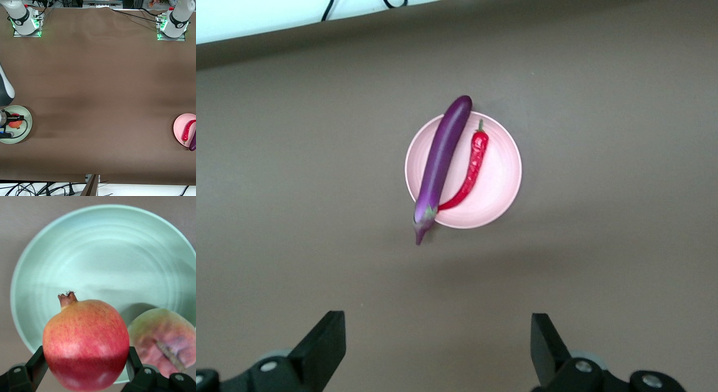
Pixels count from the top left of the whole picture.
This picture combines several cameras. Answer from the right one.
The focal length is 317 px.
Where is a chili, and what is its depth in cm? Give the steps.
Pixel: (472, 167)
Edges: (450, 208), (486, 133)
Apparent span = √((486 - 450)² + (208 - 133)²) = 83 px
True span ≈ 14.1 cm
Distance = focal length · true span / apparent span = 317 · 14.1 / 83 = 53.9 cm
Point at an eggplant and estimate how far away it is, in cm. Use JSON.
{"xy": [440, 163], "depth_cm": 50.5}
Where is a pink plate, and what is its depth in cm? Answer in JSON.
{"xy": [502, 175], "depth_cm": 54.5}
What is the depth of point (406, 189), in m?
0.571
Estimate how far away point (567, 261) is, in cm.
55.8
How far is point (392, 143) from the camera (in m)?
0.566
